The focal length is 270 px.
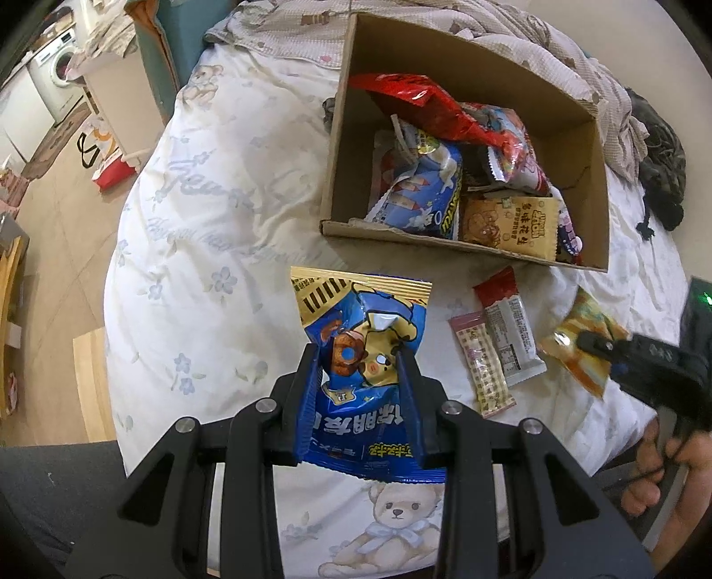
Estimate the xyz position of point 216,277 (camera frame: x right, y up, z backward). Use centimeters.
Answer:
(-11.8, 0.7, -20.6)

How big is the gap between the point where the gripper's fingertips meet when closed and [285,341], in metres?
0.089

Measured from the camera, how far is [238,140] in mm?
267

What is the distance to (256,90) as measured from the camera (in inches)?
12.29

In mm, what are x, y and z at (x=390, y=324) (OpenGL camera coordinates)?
(13, -16, -109)

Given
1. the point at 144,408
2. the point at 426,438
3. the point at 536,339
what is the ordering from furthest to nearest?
the point at 536,339, the point at 144,408, the point at 426,438

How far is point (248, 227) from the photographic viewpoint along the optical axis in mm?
231

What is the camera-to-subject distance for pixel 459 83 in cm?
21.1

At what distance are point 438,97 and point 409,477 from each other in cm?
20.9

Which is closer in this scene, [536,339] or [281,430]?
[281,430]

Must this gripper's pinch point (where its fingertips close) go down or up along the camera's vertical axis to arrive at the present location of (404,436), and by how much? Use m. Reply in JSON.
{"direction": "down", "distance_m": 0.028}

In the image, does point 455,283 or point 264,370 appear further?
point 455,283

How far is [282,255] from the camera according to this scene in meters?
0.226

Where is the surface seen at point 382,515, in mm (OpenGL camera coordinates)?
(20, -179, -157)

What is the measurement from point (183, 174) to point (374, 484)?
1.138 ft

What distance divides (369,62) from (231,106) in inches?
8.26

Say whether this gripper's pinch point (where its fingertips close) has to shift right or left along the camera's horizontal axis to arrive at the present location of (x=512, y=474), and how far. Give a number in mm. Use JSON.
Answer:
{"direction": "right", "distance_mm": 44}

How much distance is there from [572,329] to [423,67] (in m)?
0.286

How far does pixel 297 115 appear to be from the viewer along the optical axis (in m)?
0.298

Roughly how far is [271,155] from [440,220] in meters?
0.192

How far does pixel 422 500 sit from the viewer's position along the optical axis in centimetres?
16.5

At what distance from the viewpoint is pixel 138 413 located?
6.10 inches

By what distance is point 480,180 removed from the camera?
0.241 metres

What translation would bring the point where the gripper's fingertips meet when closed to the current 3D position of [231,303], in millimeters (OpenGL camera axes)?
(-100, 21, -72)

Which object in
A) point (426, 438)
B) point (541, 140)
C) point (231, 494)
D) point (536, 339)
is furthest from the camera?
point (541, 140)

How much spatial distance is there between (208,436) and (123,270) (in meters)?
0.240

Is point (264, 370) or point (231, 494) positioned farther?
point (264, 370)
